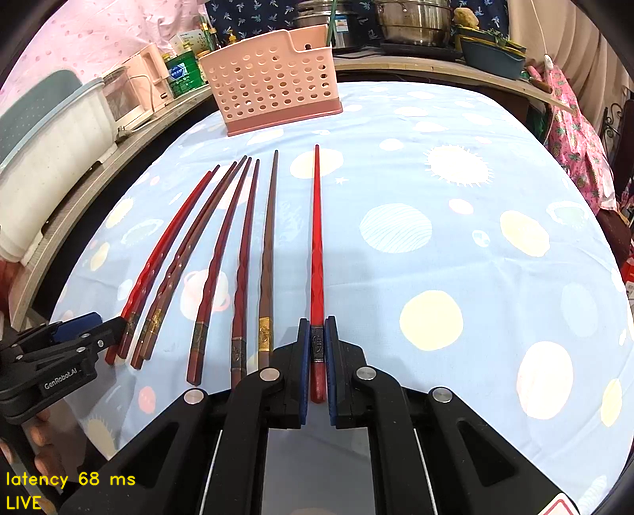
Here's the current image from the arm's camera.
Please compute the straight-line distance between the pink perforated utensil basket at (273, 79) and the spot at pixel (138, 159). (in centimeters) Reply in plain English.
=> The vector from the pink perforated utensil basket at (273, 79) to the spot at pixel (138, 159) has a length of 31 centimetres.
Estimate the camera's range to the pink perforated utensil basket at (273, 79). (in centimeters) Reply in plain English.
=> The pink perforated utensil basket at (273, 79) is at a depth of 26 centimetres.
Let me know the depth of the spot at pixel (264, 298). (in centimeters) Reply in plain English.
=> The spot at pixel (264, 298) lies at roughly 14 centimetres from the camera.
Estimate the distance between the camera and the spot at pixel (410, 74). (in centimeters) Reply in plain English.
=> In camera coordinates, the spot at pixel (410, 74) has a depth of 48 centimetres.
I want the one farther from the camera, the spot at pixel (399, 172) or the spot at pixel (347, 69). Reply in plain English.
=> Ranking the spot at pixel (399, 172) and the spot at pixel (347, 69) by depth, the farther comes out as the spot at pixel (347, 69).
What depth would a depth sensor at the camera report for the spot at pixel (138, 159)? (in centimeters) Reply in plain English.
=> The estimated depth of the spot at pixel (138, 159) from the camera is 35 centimetres.
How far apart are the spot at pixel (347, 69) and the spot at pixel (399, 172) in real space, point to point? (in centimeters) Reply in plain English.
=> The estimated distance from the spot at pixel (399, 172) to the spot at pixel (347, 69) is 52 centimetres.
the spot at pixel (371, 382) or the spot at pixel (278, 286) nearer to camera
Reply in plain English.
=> For the spot at pixel (371, 382) versus the spot at pixel (278, 286), closer to the camera is the spot at pixel (371, 382).
